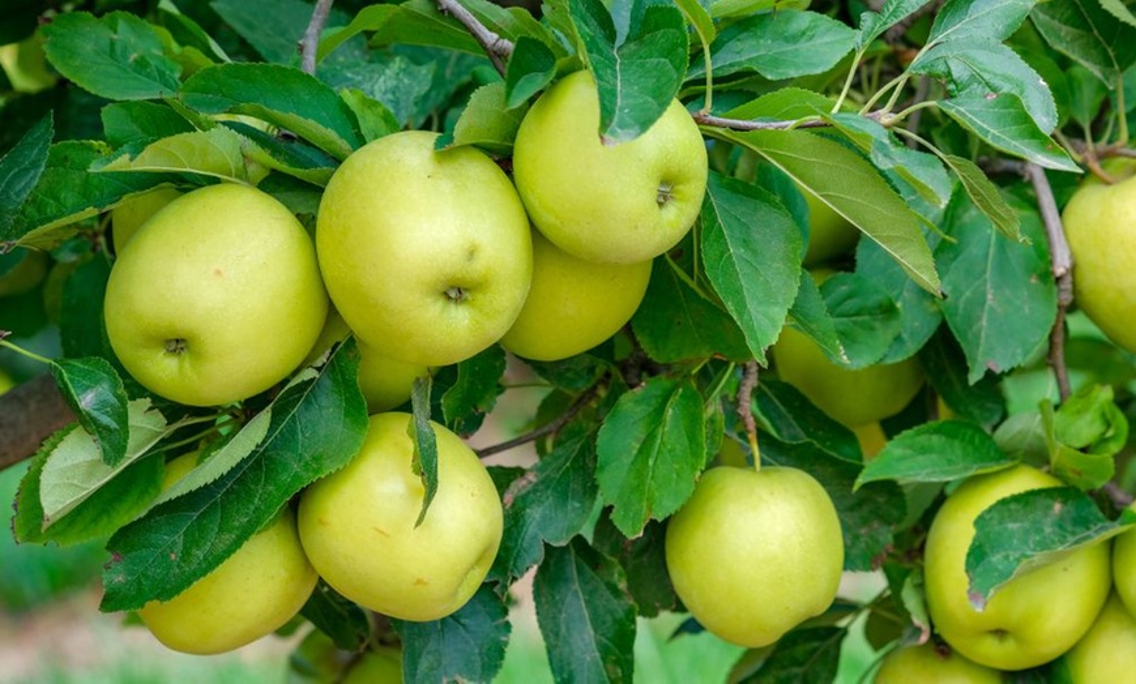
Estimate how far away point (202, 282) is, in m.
1.200
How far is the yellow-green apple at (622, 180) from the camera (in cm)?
118.7
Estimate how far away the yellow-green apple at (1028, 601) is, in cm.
135.8
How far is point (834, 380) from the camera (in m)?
1.460
